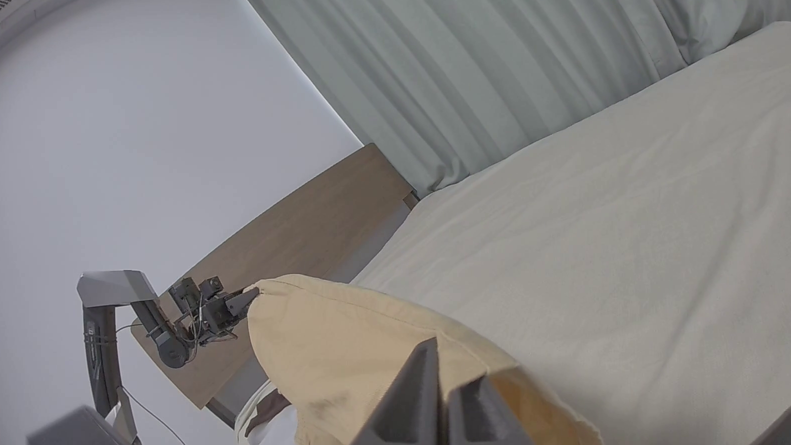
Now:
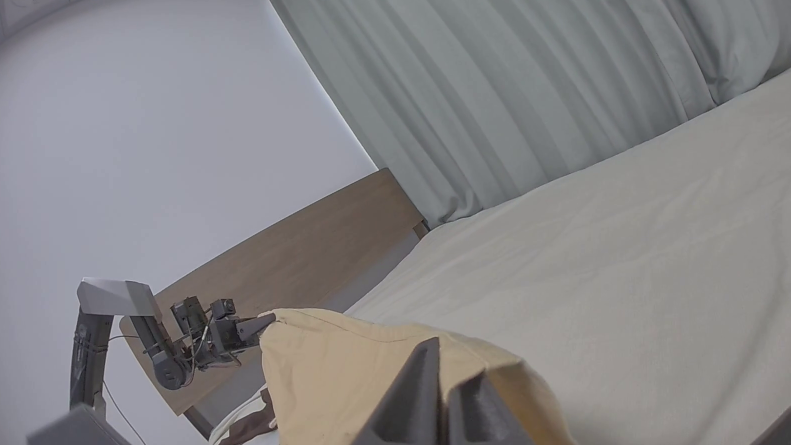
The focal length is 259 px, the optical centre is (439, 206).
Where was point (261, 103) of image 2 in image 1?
[242, 91]
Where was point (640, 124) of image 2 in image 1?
[615, 84]
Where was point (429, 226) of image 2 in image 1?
[419, 196]
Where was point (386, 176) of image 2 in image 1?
[372, 151]
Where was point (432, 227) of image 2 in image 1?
[421, 196]
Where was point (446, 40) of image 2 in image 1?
[423, 14]
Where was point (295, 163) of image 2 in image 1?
[282, 147]
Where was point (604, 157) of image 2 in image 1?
[582, 118]
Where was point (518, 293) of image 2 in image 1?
[510, 242]
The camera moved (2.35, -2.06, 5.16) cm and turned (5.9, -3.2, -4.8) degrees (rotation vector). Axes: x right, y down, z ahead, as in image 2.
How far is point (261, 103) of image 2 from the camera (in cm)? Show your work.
In image 1: (242, 91)
Lens distortion: too large to triangulate
Depth by eye ≈ 120.3 cm
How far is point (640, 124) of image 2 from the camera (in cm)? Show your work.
In image 1: (615, 84)
Lens distortion: too large to triangulate
Depth by eye ≈ 80.2 cm
